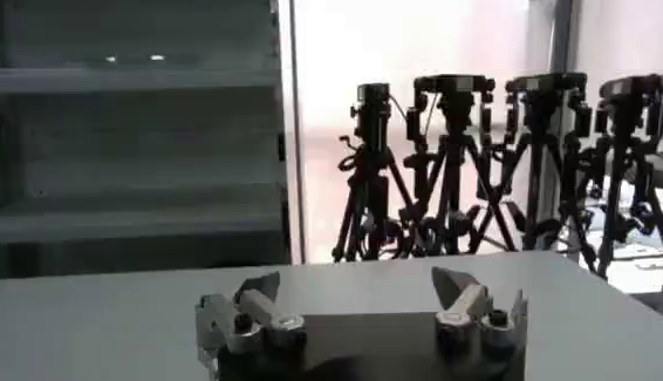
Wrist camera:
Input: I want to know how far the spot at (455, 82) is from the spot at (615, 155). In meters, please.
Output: Close to 0.575 meters.
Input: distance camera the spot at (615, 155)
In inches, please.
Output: About 46.1 inches from the camera.
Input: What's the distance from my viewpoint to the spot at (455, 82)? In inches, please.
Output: I'd say 43.7 inches.
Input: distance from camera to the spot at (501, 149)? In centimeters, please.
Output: That's 128.4 centimeters.
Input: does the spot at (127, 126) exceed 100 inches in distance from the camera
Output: no
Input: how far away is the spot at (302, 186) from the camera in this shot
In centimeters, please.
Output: Roughly 141.6 centimeters from the viewpoint.
